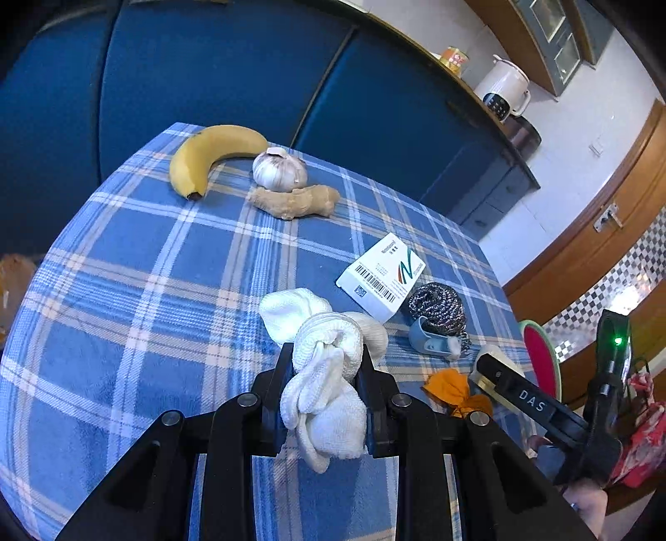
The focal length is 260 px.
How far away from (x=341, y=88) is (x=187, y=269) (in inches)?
16.87

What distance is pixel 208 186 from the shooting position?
0.204 metres

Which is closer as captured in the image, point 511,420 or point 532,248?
point 511,420

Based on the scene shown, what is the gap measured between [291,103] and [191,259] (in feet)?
1.220

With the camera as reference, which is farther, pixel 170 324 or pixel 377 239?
pixel 377 239

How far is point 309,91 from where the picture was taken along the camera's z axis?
35.9cm

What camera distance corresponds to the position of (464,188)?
78.5cm

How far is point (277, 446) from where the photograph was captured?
64mm

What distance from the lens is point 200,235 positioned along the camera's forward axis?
0.556 ft

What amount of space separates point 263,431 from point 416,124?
638 mm

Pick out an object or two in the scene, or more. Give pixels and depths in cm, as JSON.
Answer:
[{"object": "knotted white cloth wad", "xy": [325, 400], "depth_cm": 8.0}, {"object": "barcoded carton", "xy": [381, 277], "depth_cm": 19.9}]

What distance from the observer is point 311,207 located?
224 millimetres

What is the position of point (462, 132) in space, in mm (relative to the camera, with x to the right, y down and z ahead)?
(371, -417, 542)

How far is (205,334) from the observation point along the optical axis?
0.430 ft

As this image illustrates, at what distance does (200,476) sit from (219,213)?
0.184 metres

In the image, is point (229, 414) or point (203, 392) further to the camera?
point (203, 392)

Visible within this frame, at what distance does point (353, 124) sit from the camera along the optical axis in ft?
1.473

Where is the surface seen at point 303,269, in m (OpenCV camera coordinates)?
(-0.018, -0.012, 0.194)
